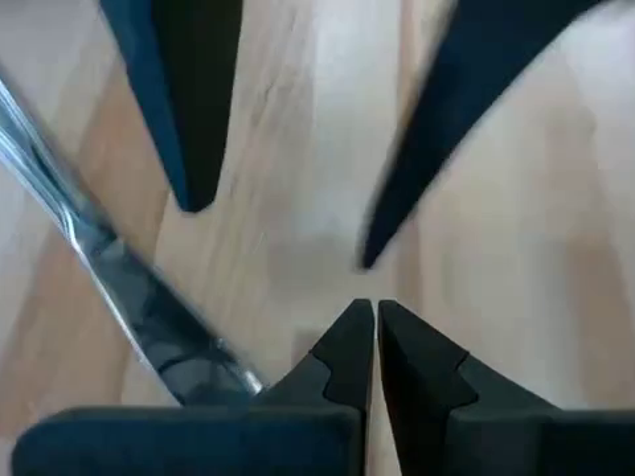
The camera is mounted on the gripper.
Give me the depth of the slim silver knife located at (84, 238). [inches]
5.2 inches

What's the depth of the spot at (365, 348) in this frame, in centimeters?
7.5 centimeters

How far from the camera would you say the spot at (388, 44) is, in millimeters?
202 millimeters

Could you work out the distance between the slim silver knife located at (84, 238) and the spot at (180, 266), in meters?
0.029 meters

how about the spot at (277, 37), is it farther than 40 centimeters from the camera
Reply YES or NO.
NO

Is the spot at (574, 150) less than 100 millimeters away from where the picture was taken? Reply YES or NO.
NO

